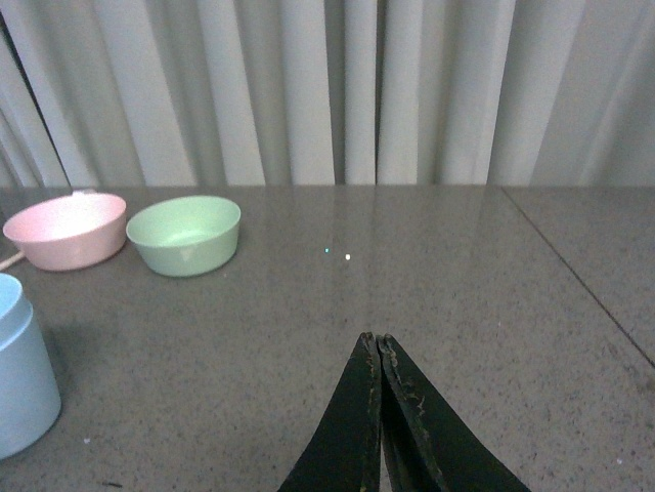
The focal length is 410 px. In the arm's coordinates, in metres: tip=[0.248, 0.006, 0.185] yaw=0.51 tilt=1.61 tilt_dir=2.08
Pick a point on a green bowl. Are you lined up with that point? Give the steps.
Green bowl: pixel (206, 228)
Spot straight below the gripper: below the picture
Offset right in the picture ≈ -0.163 m
Offset up in the picture ≈ 0.373 m
Picture right, in the arm's axes = (cos(yaw), sin(yaw)) = (cos(0.51), sin(0.51)) = (0.873, 0.488)
Picture up, in the arm's axes = (-sin(yaw), cos(yaw)) = (-0.488, 0.873)
Move = offset right × picture right + offset up × picture up = -0.163 × (0.873, 0.488) + 0.373 × (-0.488, 0.873) = (-0.324, 0.246) m
New position = tip + move = (0.248, 0.006) + (-0.324, 0.246) = (-0.076, 0.252) m
Length of the move = √((-0.324)² + 0.246²) = 0.407 m
Lined up (within 0.02 m)? 0.407 ≥ 0.02, so no
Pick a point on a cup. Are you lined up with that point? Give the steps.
Cup: pixel (31, 402)
Spot straight below the gripper: below the picture
Offset right in the picture ≈ -0.198 m
Offset up in the picture ≈ 0.099 m
Picture right, in the arm's axes = (cos(yaw), sin(yaw)) = (cos(0.51), sin(0.51)) = (0.873, 0.488)
Picture up, in the arm's axes = (-sin(yaw), cos(yaw)) = (-0.488, 0.873)
Move = offset right × picture right + offset up × picture up = -0.198 × (0.873, 0.488) + 0.099 × (-0.488, 0.873) = (-0.221, -0.010) m
New position = tip + move = (0.248, 0.006) + (-0.221, -0.010) = (0.027, -0.004) m
Length of the move = √((-0.221)² + (-0.010)²) = 0.221 m
Lined up (within 0.02 m)? 0.221 ≥ 0.02, so no
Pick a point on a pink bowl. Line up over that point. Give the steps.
Pink bowl: pixel (59, 246)
Spot straight below the gripper: below the picture
Offset right in the picture ≈ -0.285 m
Offset up in the picture ≈ 0.284 m
Picture right, in the arm's axes = (cos(yaw), sin(yaw)) = (cos(0.51), sin(0.51)) = (0.873, 0.488)
Picture up, in the arm's axes = (-sin(yaw), cos(yaw)) = (-0.488, 0.873)
Move = offset right × picture right + offset up × picture up = -0.285 × (0.873, 0.488) + 0.284 × (-0.488, 0.873) = (-0.387, 0.109) m
New position = tip + move = (0.248, 0.006) + (-0.387, 0.109) = (-0.139, 0.115) m
Length of the move = √((-0.387)² + 0.109²) = 0.402 m
Lined up already (within 0.02 m)? 0.402 ≥ 0.02, so no
